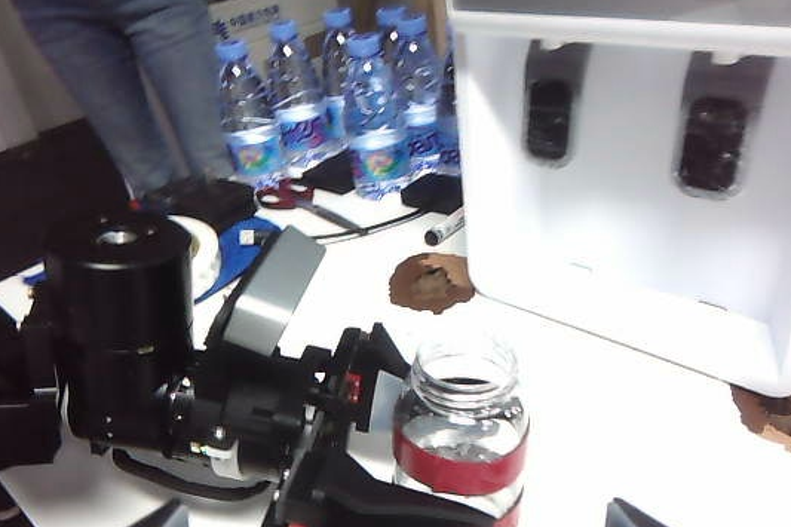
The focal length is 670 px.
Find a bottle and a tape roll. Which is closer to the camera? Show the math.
Bottle: pixel (253, 138), depth ≈ 79.4 cm
Tape roll: pixel (204, 251), depth ≈ 62.9 cm
Comparison: 62.9 < 79.4
Answer: tape roll
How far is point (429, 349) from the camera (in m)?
0.314
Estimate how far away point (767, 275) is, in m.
0.442
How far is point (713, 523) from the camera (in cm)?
37.6
